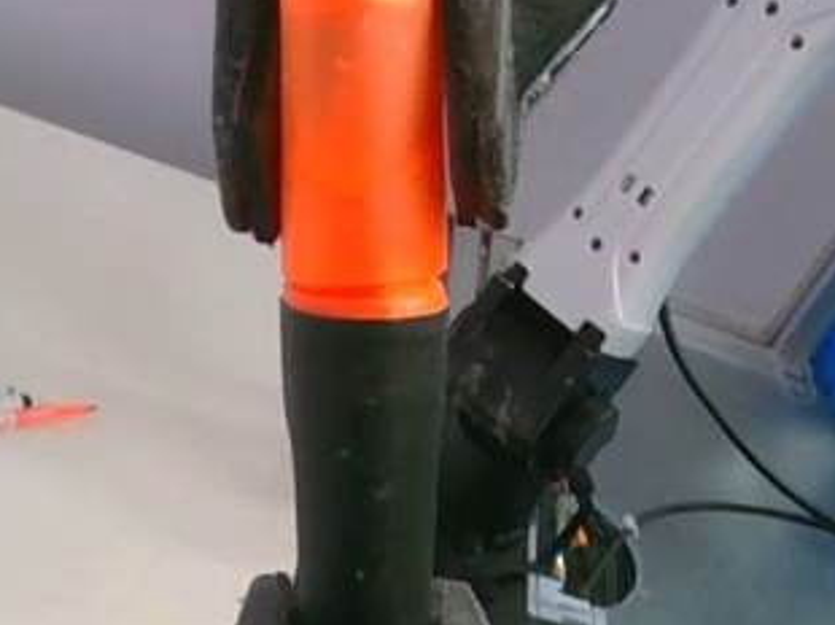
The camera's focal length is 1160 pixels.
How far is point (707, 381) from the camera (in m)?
0.855
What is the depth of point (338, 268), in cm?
10.5
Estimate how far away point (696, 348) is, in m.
0.883
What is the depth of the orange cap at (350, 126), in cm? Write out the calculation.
True size ~ 1.5 cm
Edge pixels: (282, 127), (441, 125)
Size in the image = sqrt((441 - 282)**2 + (127 - 125)**2) = 159 px
Depth = focal length * true size / size in the image = 1160 * 1.5 / 159 = 10.9 cm
